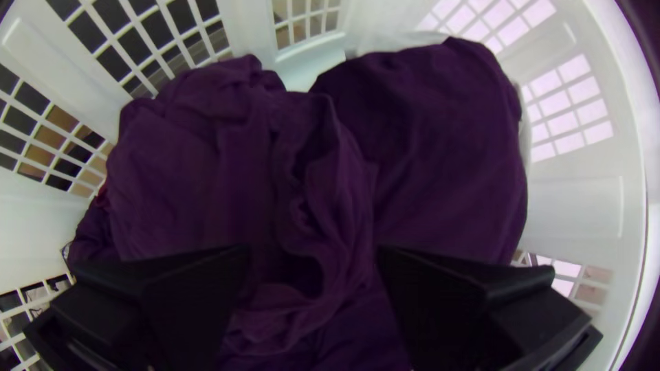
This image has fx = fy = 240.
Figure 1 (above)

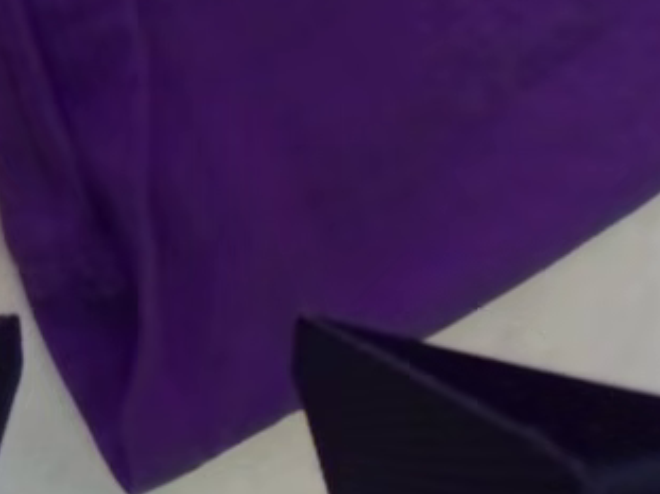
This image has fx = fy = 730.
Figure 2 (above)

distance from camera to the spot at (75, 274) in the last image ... 5 inches
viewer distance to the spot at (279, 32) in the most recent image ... 5 inches
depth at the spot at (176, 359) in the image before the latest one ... 2 inches
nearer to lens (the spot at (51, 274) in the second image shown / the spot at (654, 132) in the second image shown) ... the spot at (51, 274) in the second image shown
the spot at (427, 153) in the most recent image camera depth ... 6 inches
